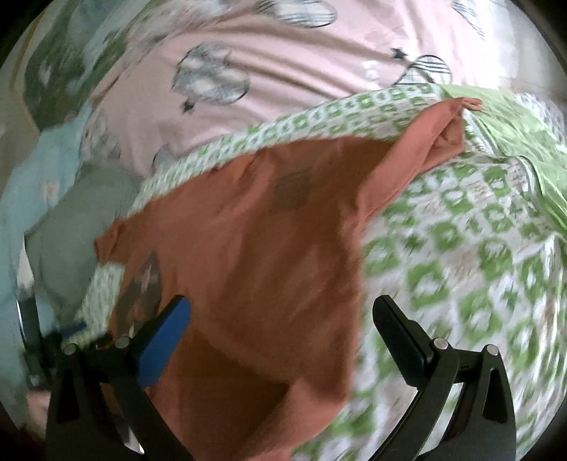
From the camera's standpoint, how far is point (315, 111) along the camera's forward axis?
44.7 centimetres

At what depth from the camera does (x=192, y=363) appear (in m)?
0.193

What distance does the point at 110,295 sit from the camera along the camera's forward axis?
1.233 feet

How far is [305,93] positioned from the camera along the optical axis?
0.452 meters

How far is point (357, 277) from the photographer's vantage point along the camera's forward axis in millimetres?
181

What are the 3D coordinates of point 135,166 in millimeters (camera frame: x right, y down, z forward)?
(-505, -234, 612)

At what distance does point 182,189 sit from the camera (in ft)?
1.534

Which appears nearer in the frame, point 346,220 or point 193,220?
point 346,220

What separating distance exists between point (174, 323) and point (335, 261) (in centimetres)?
15.4

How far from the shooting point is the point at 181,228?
397 mm

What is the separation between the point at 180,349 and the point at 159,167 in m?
0.623

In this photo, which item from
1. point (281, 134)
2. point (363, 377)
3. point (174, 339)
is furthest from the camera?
point (281, 134)

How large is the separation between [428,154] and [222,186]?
0.370 meters

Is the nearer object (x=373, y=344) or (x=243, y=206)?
(x=373, y=344)

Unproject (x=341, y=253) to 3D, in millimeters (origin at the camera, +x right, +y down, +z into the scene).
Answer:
(58, 18, 204)

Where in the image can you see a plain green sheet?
(525, 142)

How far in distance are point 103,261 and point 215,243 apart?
1.490 feet

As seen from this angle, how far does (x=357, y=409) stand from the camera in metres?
0.113
